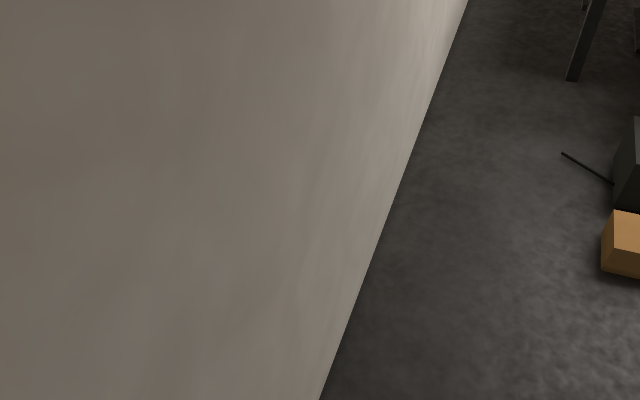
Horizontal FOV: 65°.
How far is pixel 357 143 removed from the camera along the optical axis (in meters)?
1.576

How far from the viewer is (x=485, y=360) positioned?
6.376 ft

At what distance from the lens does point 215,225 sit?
812mm

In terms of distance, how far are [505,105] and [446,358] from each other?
166.5 cm

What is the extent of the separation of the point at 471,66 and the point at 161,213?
2998 millimetres

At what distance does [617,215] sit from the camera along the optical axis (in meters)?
2.173

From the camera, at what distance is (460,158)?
2.703 meters

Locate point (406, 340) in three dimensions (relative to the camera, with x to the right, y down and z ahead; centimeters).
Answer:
(34.5, 56.0, 202.0)

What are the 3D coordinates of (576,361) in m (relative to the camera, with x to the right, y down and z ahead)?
(0.971, 0.611, 1.917)

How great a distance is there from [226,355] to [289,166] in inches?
15.64

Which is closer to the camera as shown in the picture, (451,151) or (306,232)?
(306,232)

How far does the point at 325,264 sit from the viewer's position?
153.3cm

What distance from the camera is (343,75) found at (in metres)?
1.282

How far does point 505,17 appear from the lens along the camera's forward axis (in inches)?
144.07

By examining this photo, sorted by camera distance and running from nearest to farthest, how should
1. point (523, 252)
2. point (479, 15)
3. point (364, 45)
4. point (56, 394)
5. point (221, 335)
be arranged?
1. point (56, 394)
2. point (221, 335)
3. point (364, 45)
4. point (523, 252)
5. point (479, 15)

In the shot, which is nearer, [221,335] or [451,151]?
[221,335]

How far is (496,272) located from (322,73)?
144.9 cm

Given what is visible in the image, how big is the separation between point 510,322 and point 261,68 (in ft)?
5.390

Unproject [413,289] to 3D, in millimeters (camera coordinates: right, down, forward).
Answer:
(402, 384, 2177)

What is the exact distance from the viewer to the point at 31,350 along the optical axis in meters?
0.504

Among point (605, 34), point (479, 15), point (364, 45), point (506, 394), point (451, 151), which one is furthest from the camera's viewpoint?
point (479, 15)

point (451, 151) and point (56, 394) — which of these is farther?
point (451, 151)

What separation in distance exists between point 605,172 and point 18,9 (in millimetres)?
2738
